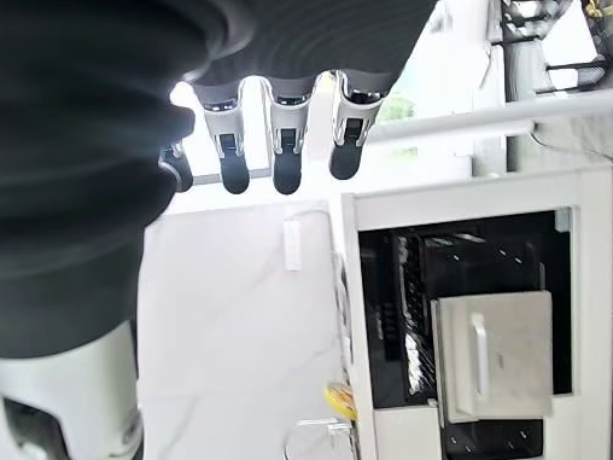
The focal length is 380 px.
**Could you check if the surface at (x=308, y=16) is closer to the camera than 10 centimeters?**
yes

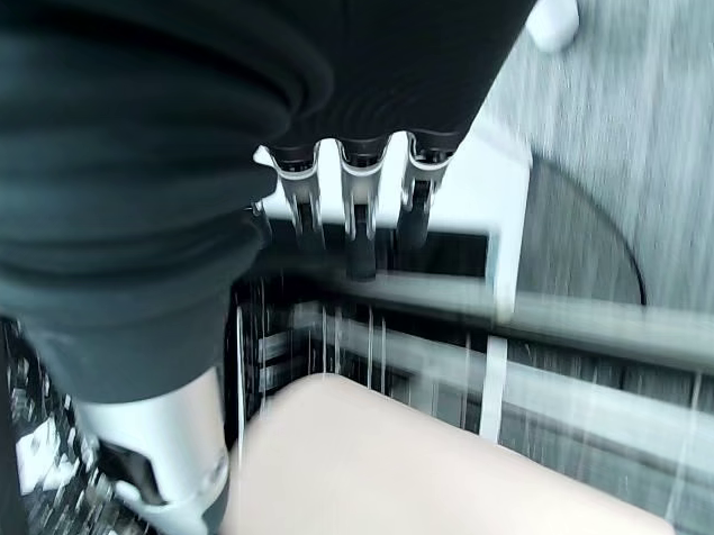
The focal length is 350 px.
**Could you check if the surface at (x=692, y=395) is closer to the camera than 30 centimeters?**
yes

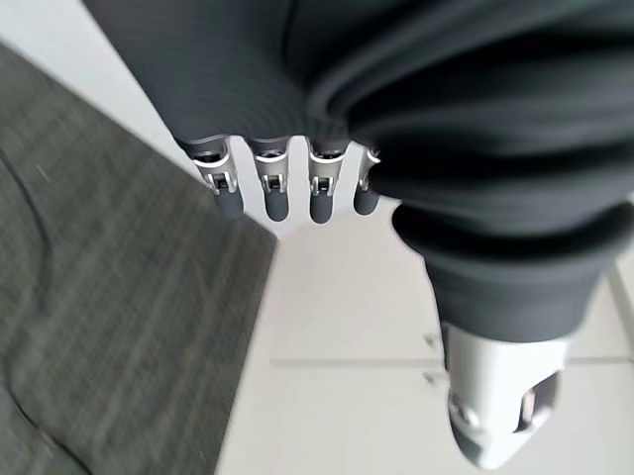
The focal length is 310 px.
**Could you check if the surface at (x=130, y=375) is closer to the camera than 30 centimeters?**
no

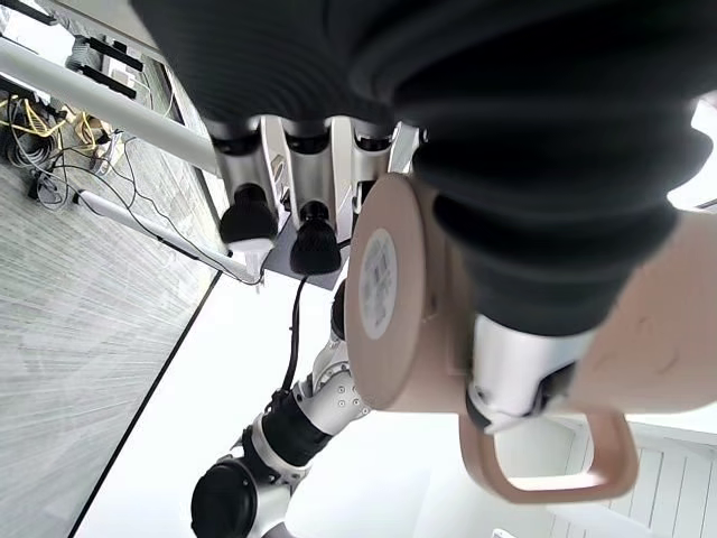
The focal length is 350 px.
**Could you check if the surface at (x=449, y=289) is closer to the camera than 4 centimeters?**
no

